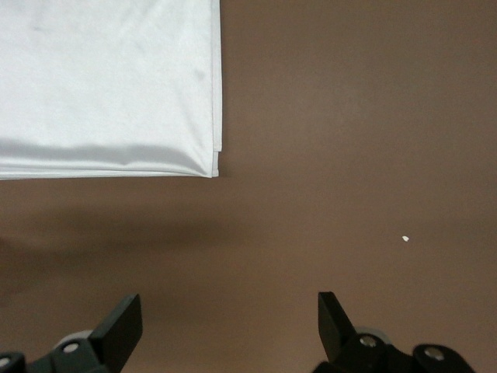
The lateral correction needed for the white cloth located at 111,81 is to the left.
In the tool frame, the up-or-down offset from the tool line to the white cloth located at 111,81 is 18.2 cm up.
The white cloth located at 111,81 sits 44.0 cm from the camera.
